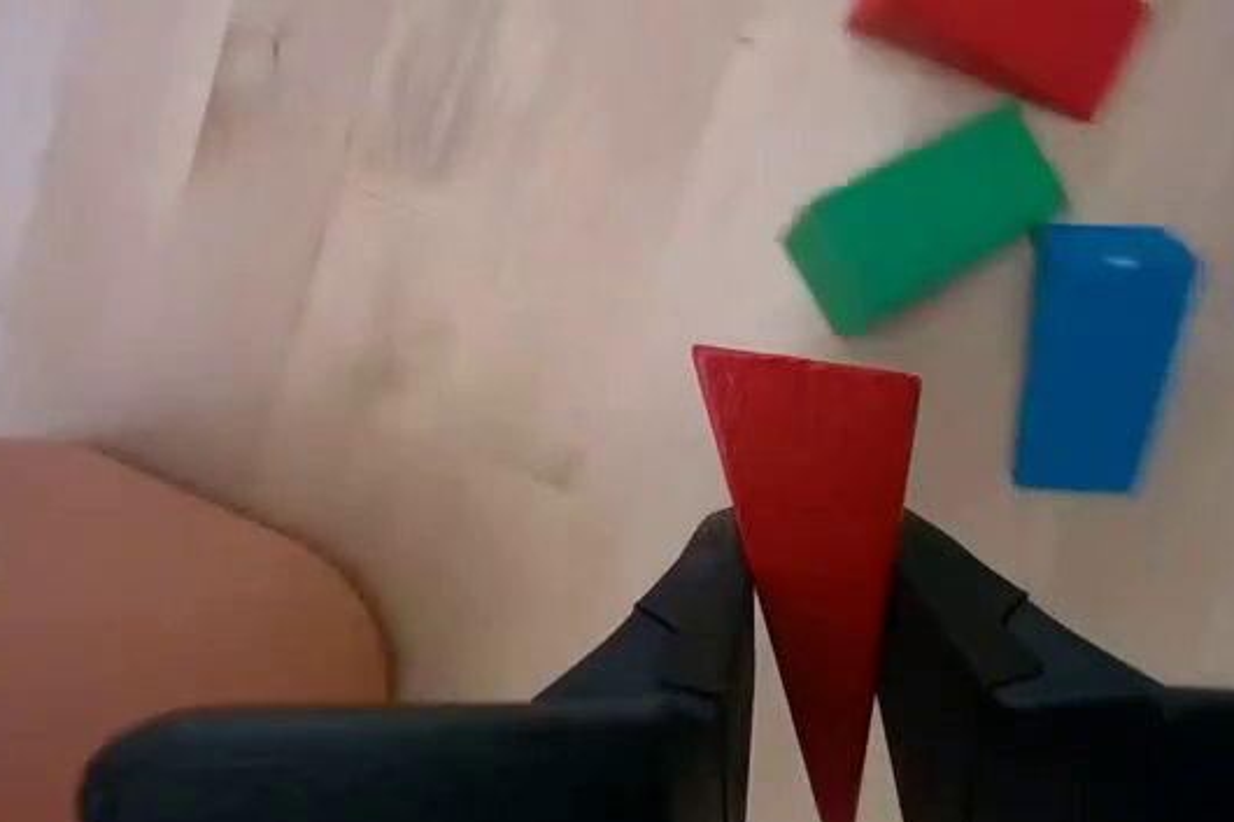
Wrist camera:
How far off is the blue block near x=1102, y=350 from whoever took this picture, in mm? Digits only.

166

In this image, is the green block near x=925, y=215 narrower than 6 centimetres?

Yes

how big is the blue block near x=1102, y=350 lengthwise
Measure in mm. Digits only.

62

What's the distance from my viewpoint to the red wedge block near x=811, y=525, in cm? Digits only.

8.0

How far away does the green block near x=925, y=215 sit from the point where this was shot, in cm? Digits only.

16.9

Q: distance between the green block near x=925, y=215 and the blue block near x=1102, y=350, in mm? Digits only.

49

